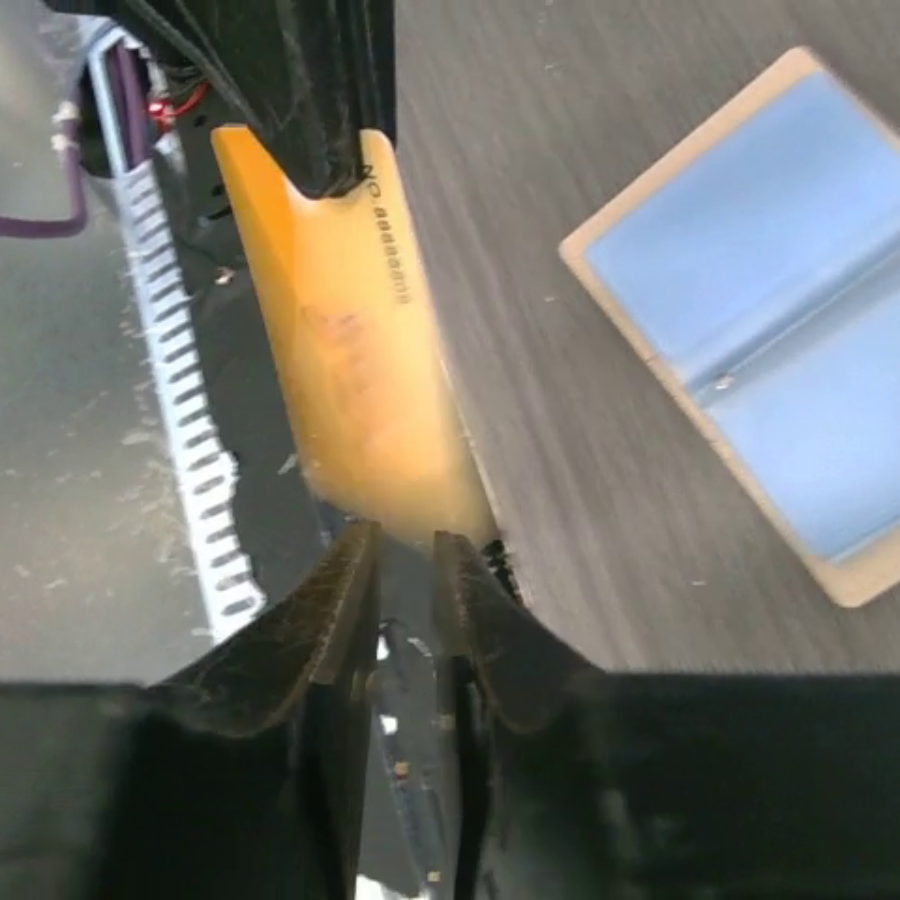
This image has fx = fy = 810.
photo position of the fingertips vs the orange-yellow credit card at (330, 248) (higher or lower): lower
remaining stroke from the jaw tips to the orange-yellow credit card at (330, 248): 3.6 cm
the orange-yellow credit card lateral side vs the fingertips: left
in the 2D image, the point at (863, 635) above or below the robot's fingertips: below
